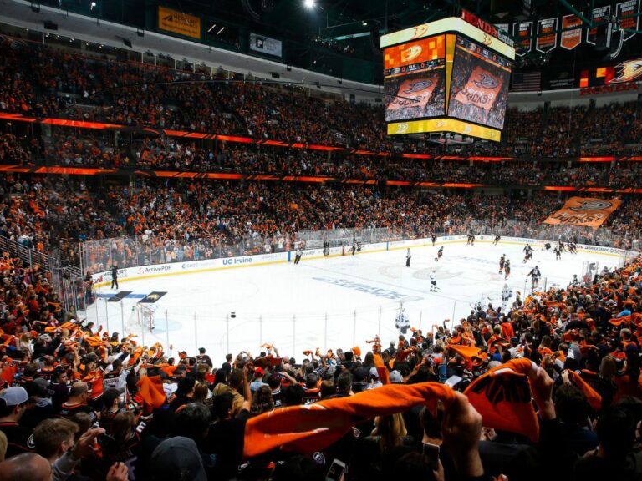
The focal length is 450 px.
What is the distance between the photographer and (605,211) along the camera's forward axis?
43318mm

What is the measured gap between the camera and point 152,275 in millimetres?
24880

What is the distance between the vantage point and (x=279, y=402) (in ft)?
18.1

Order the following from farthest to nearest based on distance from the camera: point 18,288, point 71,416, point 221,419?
point 18,288 → point 71,416 → point 221,419

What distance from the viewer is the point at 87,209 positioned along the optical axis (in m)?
26.3

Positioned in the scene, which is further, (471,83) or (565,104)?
(565,104)

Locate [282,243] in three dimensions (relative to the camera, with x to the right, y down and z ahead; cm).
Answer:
(-255, 19, 3040)

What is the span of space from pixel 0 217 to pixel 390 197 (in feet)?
113

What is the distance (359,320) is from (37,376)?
12.3 meters

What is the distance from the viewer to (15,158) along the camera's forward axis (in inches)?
1026

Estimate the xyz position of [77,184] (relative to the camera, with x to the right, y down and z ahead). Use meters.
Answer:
(-15.71, -3.61, 30.37)

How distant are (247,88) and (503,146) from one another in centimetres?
3153

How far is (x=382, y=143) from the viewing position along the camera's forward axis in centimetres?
4985

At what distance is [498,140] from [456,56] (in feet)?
24.8

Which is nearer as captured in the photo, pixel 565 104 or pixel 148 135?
pixel 148 135

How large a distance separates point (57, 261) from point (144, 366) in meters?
14.1

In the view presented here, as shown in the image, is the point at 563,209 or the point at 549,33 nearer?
the point at 549,33

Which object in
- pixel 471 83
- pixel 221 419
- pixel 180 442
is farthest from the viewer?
pixel 471 83

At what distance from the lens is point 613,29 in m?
21.7

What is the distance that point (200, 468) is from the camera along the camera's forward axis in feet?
9.05

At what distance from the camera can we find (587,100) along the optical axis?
52901 millimetres

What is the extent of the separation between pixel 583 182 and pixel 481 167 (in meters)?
13.1

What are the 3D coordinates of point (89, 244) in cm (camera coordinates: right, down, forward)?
(-1066, 17, 2161)
